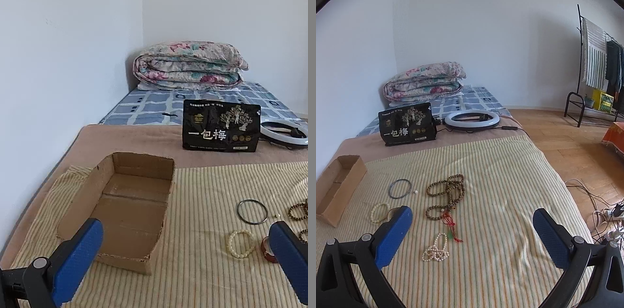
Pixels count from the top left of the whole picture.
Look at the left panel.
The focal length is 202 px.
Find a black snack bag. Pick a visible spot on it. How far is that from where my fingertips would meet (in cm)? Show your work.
Where the fingertips would meet: pixel (183, 216), depth ≈ 13.1 cm
Black snack bag: pixel (221, 125), depth ≈ 58.5 cm
Forward = object depth - fingertip depth = 58.5 - 13.1 = 45.4 cm
Right of the fingertips ≈ 11.3 cm
Down from the fingertips ≈ -15.0 cm
Total distance = √(forward² + right² + down²) = √(45.4² + 11.3² + (-15.0)²) = 49.1 cm
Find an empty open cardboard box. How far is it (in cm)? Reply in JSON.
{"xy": [130, 209], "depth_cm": 40.3}
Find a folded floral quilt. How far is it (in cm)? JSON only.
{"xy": [187, 65], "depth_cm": 118.6}
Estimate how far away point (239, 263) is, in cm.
31.1
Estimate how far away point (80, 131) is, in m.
0.69
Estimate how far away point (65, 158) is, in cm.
55.6
